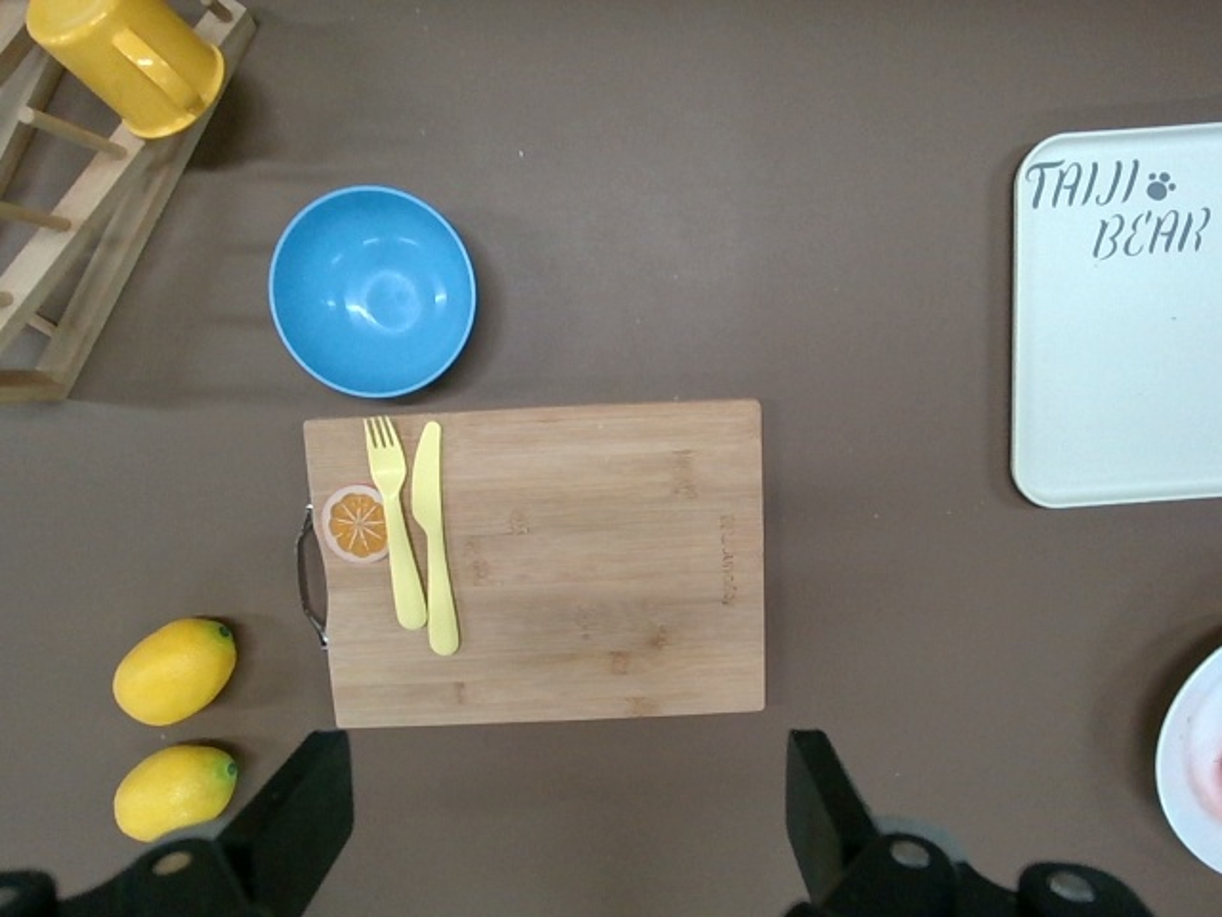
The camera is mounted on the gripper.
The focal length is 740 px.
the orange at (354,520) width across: 5 cm.
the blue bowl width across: 13 cm.
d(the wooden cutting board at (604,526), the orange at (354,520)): 18 cm.
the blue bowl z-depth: 52 cm.
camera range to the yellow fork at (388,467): 53 cm.
